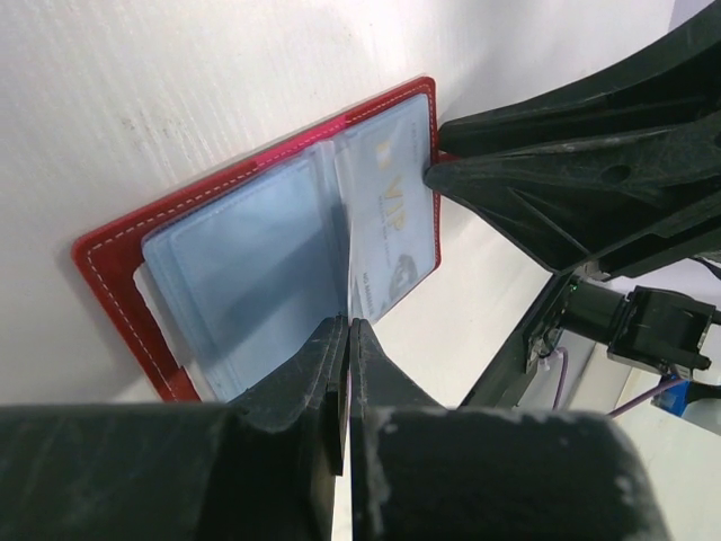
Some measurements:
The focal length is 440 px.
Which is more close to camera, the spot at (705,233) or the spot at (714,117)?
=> spot at (714,117)
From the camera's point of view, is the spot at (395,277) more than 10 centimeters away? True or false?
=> True.
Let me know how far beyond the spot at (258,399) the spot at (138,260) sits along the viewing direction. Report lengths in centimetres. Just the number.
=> 4.5
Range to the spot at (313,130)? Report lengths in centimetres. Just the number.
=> 15.4
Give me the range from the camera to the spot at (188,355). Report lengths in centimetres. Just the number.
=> 14.7
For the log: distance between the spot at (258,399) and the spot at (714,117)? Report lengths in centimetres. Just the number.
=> 15.9
